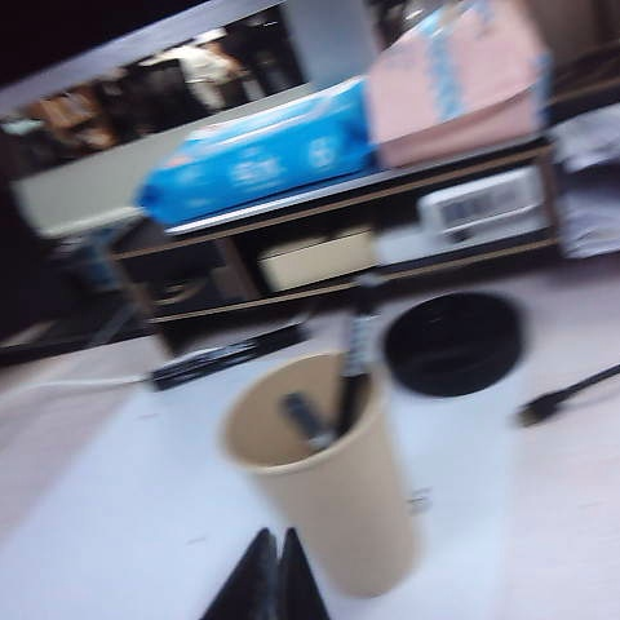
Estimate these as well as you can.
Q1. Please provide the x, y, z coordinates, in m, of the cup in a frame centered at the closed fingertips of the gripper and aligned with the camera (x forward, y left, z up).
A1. (0.125, -0.011, -0.034)

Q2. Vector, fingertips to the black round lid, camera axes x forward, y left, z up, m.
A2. (0.310, -0.090, 0.013)

